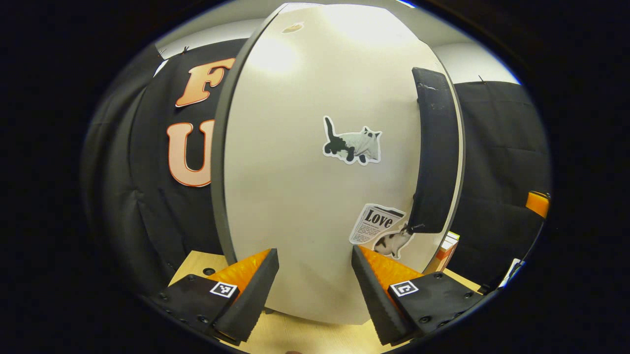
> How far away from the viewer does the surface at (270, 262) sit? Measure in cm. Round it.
12 centimetres
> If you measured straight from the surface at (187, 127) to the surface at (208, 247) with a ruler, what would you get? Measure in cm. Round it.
61 centimetres
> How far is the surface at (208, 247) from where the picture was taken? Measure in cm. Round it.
55 centimetres
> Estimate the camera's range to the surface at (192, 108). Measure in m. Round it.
0.45 metres
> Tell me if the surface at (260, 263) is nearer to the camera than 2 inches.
no
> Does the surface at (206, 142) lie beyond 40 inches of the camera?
no
